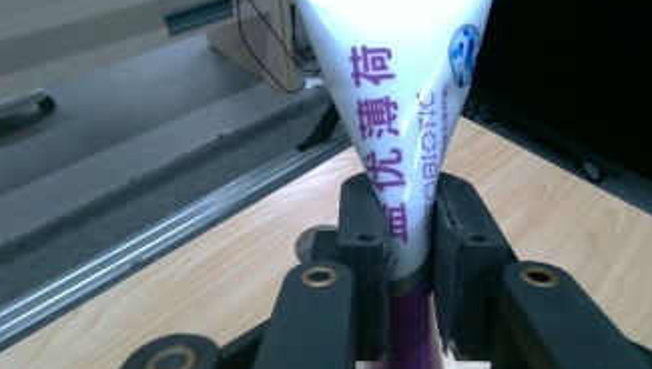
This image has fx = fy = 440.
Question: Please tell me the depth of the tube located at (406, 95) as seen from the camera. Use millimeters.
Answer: 80 millimeters

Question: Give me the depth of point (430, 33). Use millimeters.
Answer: 76 millimeters

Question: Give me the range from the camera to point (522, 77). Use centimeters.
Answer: 112.5 centimeters

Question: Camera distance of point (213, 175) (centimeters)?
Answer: 139.4 centimeters

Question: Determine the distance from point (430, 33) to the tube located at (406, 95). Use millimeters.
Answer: 12 millimeters

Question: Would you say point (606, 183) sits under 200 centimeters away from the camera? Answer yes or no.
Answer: yes

